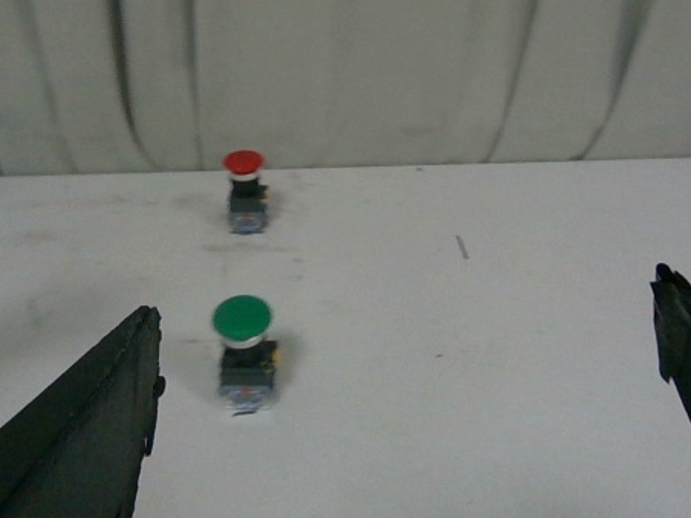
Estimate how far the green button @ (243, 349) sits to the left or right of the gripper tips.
Left by 0.067 m
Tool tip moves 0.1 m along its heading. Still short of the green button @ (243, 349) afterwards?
Yes
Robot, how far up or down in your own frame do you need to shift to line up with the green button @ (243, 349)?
Down by 0.218 m
